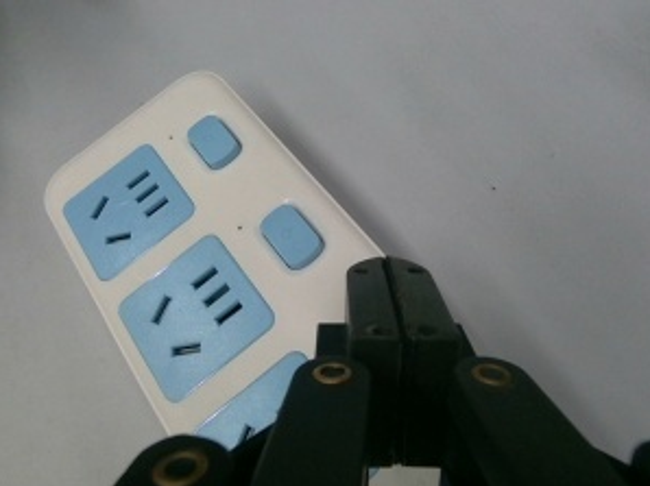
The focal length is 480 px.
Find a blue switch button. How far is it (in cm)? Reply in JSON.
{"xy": [293, 236], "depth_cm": 12.6}
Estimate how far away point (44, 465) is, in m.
0.151
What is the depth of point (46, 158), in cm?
19.7
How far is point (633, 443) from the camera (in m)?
0.120
